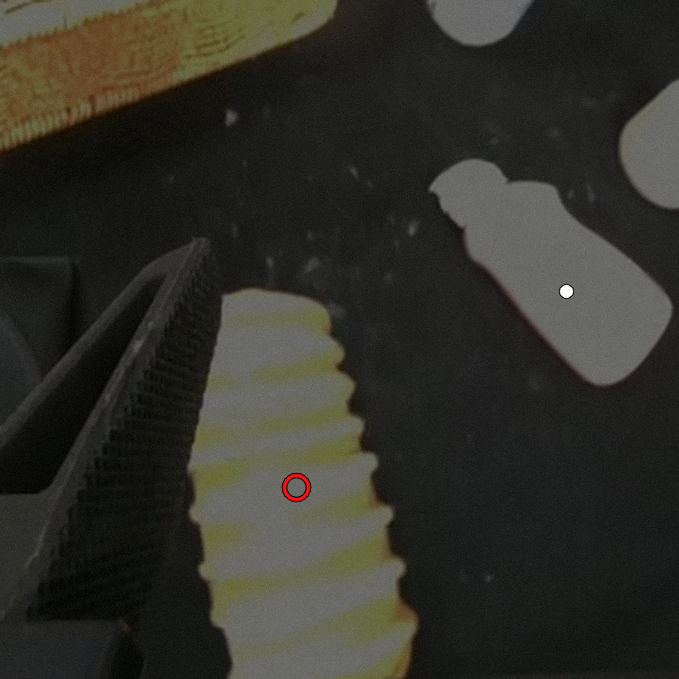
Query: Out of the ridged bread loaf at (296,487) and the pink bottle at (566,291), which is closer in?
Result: the ridged bread loaf
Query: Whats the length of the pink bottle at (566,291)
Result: It's 11.7 cm long.
